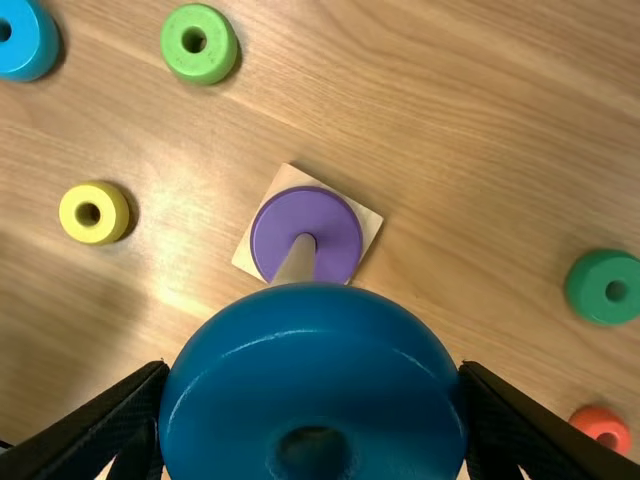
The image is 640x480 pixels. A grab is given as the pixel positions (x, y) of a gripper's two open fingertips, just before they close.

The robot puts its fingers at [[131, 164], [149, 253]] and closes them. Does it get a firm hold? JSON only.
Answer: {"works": false, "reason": "slips"}

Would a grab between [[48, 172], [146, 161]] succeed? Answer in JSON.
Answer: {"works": false, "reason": "misses"}

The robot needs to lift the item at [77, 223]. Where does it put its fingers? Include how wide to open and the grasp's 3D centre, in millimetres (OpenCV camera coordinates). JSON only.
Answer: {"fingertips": [[93, 168], [108, 257]], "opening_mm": 69, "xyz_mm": [-164, -22, 297]}

